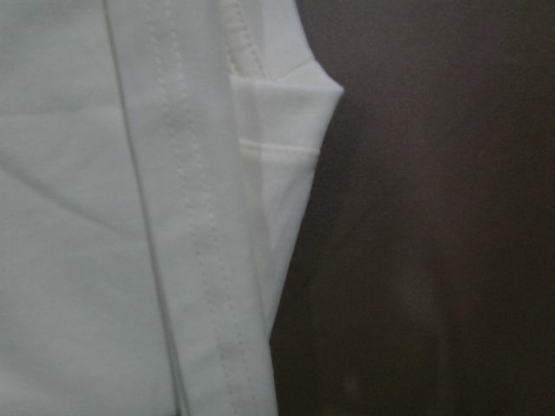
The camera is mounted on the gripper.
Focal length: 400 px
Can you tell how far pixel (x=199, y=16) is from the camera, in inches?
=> 4.8 inches
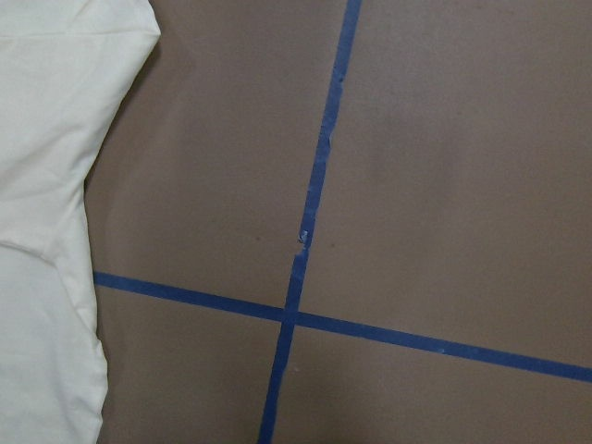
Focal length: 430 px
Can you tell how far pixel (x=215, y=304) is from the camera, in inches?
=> 12.4 inches
